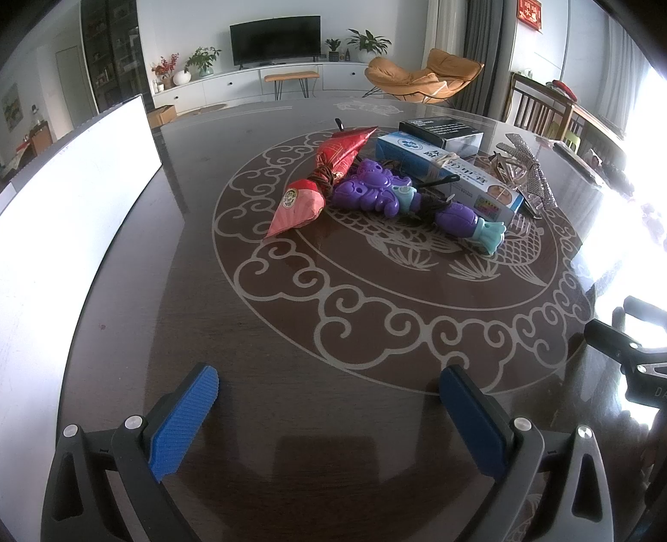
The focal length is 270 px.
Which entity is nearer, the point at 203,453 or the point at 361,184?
the point at 203,453

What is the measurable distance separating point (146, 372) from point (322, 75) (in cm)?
282.1

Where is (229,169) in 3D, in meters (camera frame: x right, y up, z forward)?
(-0.101, 0.102, 0.235)

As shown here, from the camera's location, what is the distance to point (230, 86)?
207.6 cm

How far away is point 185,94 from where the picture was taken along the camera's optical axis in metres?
2.03

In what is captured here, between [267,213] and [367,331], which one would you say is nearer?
[367,331]

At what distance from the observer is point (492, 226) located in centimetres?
15.5

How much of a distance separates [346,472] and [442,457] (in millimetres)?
43

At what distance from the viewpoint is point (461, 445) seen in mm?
90

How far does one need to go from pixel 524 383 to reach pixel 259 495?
14.1 centimetres

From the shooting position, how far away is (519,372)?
111 millimetres

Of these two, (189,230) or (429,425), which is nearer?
(429,425)

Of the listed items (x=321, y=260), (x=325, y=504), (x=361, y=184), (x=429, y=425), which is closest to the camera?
(x=325, y=504)

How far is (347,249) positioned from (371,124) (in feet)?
0.83

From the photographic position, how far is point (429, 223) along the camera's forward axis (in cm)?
18.4

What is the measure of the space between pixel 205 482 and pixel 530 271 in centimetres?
23.7

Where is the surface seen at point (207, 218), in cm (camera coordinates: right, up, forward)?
(-9.5, 4.2, 18.5)

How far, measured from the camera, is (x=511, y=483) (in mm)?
38

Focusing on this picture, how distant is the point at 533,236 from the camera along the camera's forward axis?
18.7 cm

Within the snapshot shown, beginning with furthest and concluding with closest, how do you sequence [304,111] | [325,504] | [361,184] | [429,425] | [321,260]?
[304,111]
[361,184]
[321,260]
[429,425]
[325,504]

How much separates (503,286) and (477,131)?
0.22 meters

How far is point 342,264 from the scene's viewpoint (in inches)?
6.13

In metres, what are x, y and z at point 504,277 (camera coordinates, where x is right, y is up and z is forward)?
(0.117, -0.002, 0.154)
